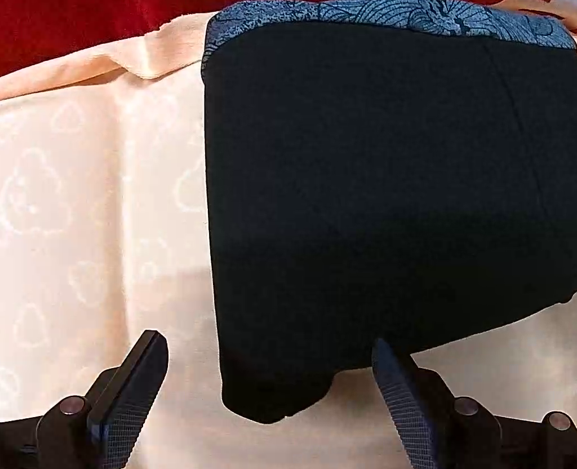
The point at 499,287 and the point at 154,239 differ in depth, and the closer of them is the point at 499,287.
The point at 352,67 has a depth from the camera of 151 mm.
From the point at 382,187 to the point at 154,239 it is 156 mm.
The segment joining the point at 460,83 and the point at 352,67 has a length of 60 mm.
From the point at 178,15 to the point at 289,13 it is 132 mm.
